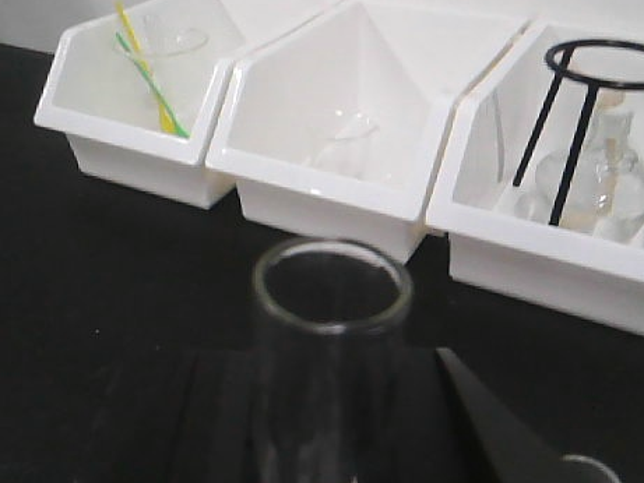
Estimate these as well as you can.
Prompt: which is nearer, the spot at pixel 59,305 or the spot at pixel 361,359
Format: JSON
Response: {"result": "spot at pixel 361,359"}

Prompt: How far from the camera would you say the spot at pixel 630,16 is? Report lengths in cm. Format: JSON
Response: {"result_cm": 51.8}

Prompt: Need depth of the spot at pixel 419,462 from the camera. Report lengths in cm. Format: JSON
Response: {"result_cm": 8.6}

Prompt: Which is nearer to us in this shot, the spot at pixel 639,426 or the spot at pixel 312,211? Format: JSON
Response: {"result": "spot at pixel 639,426"}

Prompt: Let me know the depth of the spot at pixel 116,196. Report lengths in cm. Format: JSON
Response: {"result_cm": 54.4}

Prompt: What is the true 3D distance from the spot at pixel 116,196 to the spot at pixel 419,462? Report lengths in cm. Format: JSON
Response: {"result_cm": 49.4}

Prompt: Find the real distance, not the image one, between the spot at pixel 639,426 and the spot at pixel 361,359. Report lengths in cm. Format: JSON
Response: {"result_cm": 31.4}

